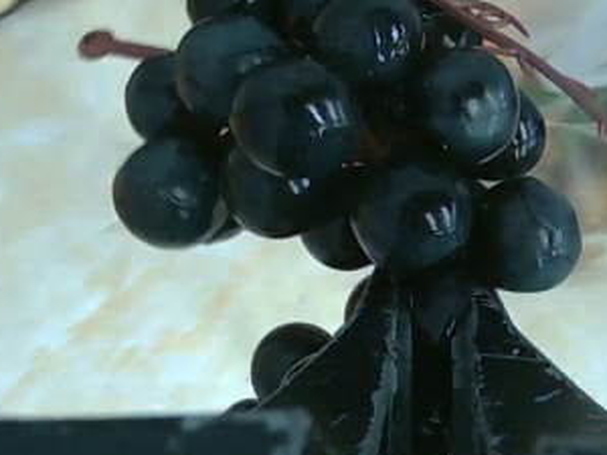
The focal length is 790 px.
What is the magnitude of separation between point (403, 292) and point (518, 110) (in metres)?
0.04

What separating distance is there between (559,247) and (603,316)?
385 mm

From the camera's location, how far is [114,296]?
37.7cm

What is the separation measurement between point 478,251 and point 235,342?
27.8cm

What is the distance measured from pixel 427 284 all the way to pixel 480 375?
3.5cm

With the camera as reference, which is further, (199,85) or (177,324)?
(177,324)

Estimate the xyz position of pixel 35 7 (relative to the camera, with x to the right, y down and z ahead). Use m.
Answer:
(-0.124, -0.103, 0.386)

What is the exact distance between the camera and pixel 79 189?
1.245 ft

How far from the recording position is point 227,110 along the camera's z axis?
130 millimetres

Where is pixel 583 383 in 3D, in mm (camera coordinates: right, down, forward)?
(167, 94, 459)

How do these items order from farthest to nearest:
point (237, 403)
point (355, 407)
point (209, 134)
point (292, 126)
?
point (237, 403) → point (209, 134) → point (292, 126) → point (355, 407)

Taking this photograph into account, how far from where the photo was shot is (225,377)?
38.8 cm

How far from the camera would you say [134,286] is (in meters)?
0.38

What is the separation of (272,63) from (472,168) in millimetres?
36

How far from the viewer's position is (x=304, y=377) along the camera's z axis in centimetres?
9.4

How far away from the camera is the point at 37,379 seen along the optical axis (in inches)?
14.20

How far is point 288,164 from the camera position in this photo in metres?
0.12

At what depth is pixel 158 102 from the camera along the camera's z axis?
13.9 cm

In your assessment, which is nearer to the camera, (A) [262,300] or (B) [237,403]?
(B) [237,403]

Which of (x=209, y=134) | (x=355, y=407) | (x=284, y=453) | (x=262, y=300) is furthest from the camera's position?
(x=262, y=300)

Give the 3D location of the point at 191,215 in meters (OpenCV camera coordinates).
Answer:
(-0.018, -0.002, 0.137)

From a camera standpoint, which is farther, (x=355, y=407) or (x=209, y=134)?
(x=209, y=134)

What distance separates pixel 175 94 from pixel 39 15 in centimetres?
27.9
